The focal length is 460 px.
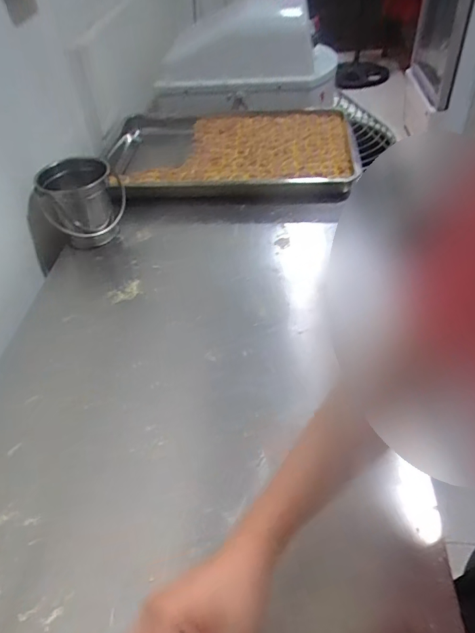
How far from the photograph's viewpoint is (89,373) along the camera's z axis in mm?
651

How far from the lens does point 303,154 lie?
0.996 metres

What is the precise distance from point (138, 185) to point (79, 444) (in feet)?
1.799

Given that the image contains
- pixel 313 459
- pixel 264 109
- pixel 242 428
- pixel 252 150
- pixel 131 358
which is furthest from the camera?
pixel 264 109

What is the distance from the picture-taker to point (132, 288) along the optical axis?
2.579 feet

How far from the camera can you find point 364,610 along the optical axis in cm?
44.4

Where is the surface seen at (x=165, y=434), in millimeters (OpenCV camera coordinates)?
(-93, 152, 589)

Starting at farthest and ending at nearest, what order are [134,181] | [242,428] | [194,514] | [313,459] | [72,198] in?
[134,181]
[72,198]
[242,428]
[194,514]
[313,459]

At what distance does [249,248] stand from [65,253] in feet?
1.122

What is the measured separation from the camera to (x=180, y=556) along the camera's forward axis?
48.4 cm

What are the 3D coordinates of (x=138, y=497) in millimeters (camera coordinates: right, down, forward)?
(-116, 213, 537)

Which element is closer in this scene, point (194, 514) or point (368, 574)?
point (368, 574)

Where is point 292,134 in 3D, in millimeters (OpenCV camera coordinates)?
(129, -424, 1063)

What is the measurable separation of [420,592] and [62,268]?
28.89 inches

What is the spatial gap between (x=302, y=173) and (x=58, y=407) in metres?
0.656

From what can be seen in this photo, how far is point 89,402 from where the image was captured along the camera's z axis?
24.48 inches

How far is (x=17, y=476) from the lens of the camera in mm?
555

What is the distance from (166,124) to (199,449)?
0.875 metres

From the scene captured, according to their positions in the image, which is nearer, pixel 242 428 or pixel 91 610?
pixel 91 610

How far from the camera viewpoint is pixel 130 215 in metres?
0.910

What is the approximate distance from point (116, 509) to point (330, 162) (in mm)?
776

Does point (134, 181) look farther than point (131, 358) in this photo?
Yes

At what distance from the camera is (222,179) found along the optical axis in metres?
0.952
